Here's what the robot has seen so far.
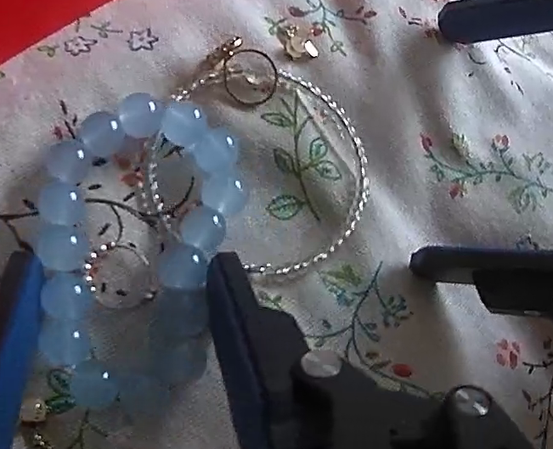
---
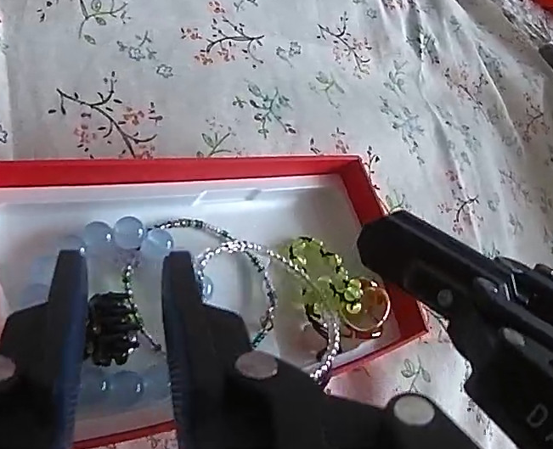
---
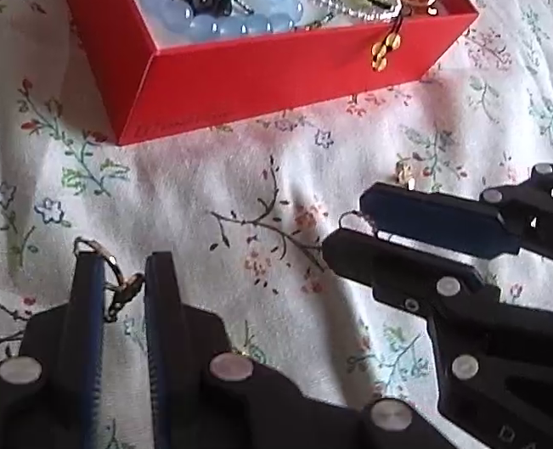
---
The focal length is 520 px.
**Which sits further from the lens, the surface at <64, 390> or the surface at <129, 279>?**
The surface at <129, 279>

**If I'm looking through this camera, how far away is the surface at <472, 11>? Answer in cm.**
23.4 centimetres

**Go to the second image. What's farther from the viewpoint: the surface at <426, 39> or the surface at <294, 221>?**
The surface at <426, 39>

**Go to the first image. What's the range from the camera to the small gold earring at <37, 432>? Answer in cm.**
10.0 centimetres

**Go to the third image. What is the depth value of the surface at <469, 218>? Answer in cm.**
16.7 centimetres

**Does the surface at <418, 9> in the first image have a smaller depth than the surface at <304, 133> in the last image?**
Yes

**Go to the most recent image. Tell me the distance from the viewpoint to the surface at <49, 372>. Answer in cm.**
7.6 centimetres

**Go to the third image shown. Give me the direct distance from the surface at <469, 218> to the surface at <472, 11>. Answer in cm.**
12.5 centimetres

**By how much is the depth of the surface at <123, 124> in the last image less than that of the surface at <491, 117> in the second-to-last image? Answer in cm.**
29.9 centimetres

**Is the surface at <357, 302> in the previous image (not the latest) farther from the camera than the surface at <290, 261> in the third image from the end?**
Yes

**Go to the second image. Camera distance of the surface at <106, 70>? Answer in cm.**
24.6 centimetres

